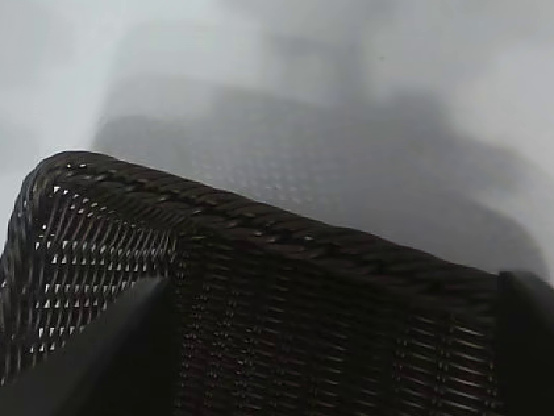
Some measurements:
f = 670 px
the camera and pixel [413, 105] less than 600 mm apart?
yes
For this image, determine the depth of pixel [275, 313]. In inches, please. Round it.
about 14 in
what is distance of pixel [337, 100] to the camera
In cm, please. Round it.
about 38 cm
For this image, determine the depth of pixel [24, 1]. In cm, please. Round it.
about 50 cm
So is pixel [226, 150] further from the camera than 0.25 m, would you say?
yes
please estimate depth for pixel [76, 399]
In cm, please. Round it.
about 9 cm
